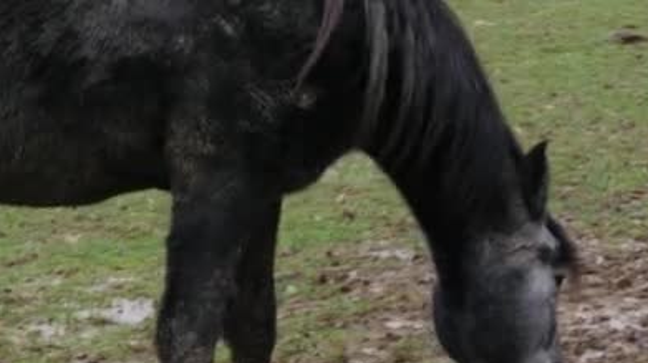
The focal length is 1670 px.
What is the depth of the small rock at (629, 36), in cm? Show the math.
Edges: (612, 37), (647, 37)
Actual span ≈ 31.4 cm
Span in pixels = 647 − 612 = 35 px
Depth = focal length × actual span ÷ span in pixels = 1670 × 31.4 ÷ 35 = 1498.2 cm
